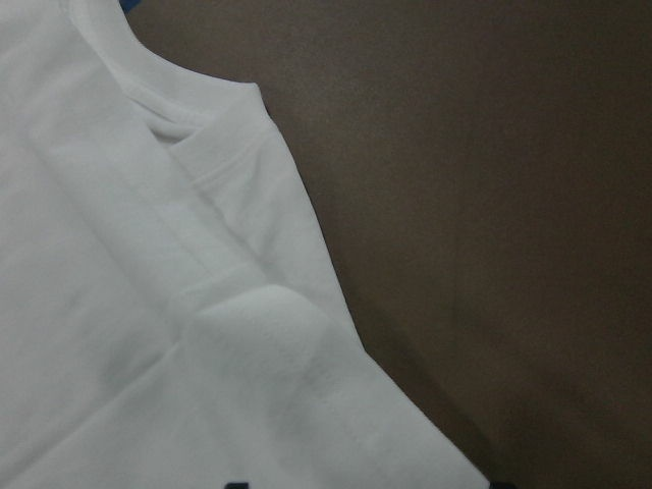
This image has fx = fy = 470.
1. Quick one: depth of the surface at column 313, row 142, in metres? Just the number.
0.205
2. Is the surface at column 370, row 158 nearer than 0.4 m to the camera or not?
Yes.
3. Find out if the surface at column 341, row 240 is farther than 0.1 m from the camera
Yes.
